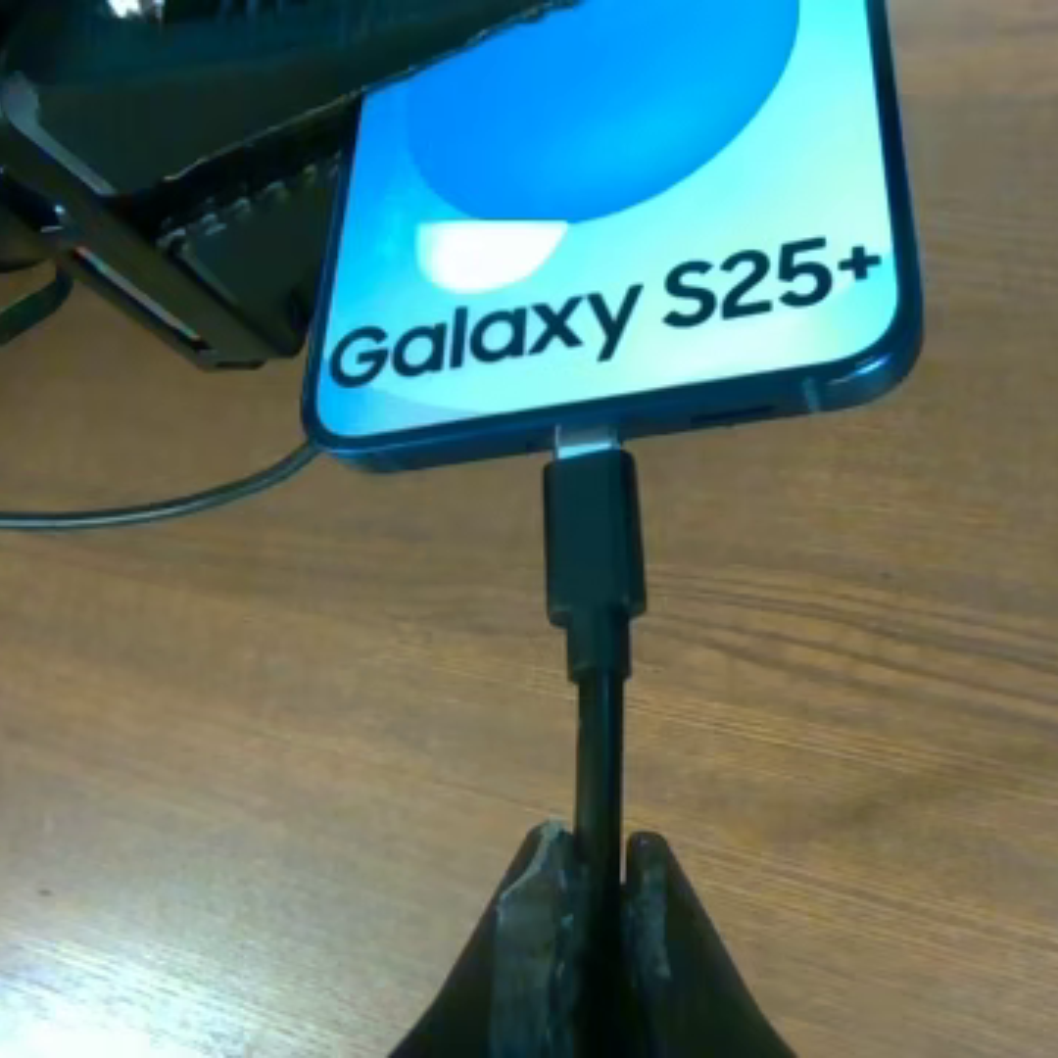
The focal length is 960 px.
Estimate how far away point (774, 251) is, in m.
0.11
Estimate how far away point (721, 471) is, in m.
0.40
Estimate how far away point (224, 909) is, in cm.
39.2
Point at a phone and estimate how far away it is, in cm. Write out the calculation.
Location: (630, 263)
Endpoints: (333, 255), (905, 182)
Size in pixels = √((905 - 333)² + (255 - 182)²) = 577 px
Physical size ≈ 7.4 cm
Distance from the camera = focal length × physical size / size in pixels = 960 × 7.4 / 577 = 12.3 cm
